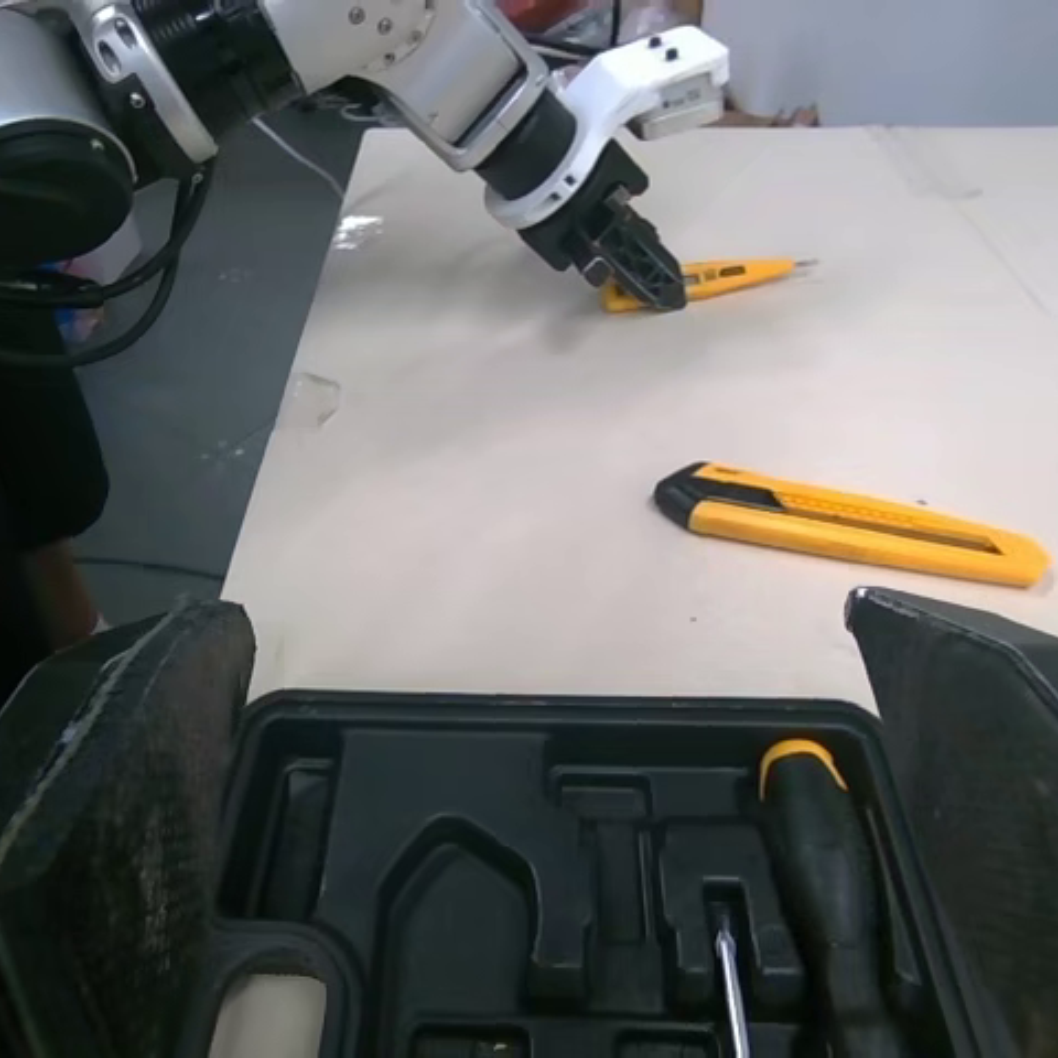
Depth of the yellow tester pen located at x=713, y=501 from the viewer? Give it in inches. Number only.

12.6

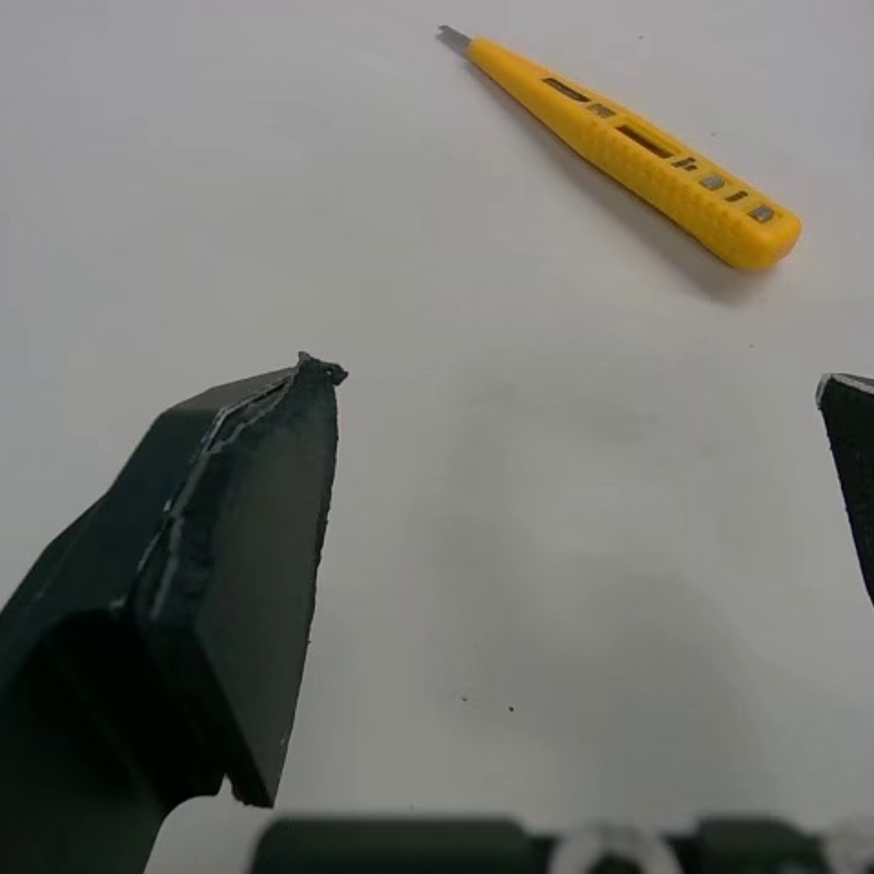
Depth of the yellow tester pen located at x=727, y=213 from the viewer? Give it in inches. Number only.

6.6

